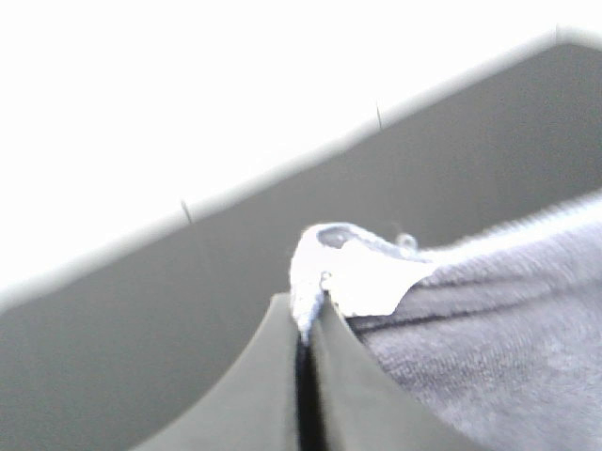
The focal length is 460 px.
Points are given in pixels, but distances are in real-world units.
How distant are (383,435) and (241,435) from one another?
0.019m

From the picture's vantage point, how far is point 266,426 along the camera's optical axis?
2.52 inches

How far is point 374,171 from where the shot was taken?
0.750 metres

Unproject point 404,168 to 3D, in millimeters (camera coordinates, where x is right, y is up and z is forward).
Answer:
(167, 57, 734)

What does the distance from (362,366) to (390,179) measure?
65.3cm

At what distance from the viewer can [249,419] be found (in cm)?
6.6

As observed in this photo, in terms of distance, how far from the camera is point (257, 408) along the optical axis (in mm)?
69

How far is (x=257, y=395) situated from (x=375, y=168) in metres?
0.702

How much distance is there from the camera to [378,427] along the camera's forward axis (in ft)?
0.210

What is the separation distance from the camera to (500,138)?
72.3 cm

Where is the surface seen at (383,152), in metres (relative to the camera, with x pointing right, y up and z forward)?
(0.143, 0.089, 0.791)

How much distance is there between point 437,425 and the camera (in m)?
0.065

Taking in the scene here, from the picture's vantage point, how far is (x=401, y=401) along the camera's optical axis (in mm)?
72

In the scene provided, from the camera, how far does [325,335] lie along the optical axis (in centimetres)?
9.3

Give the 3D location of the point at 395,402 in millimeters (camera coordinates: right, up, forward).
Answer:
(15, -30, 71)
